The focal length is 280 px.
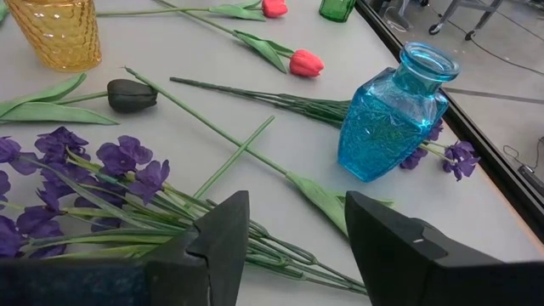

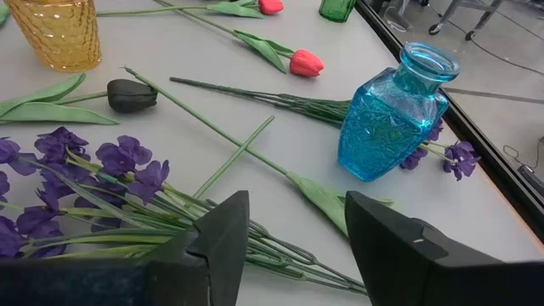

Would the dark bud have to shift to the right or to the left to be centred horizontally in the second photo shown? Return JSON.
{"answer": "right"}
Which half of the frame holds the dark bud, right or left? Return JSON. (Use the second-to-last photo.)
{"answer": "left"}
